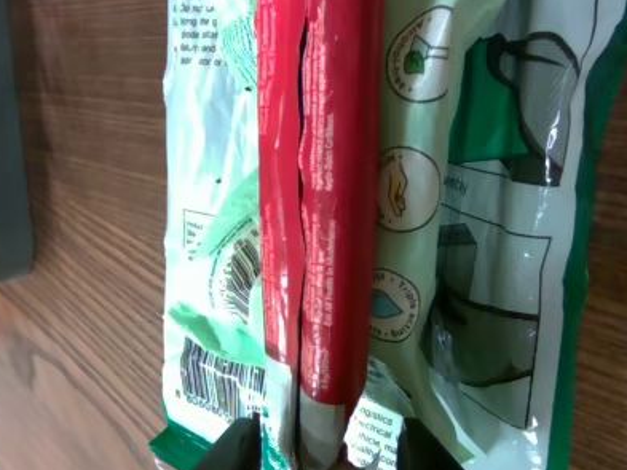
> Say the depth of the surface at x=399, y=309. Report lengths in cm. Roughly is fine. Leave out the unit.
8
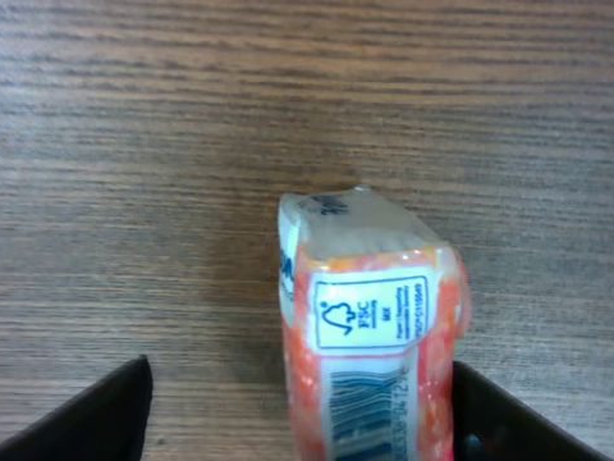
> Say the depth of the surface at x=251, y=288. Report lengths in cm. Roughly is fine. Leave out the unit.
12
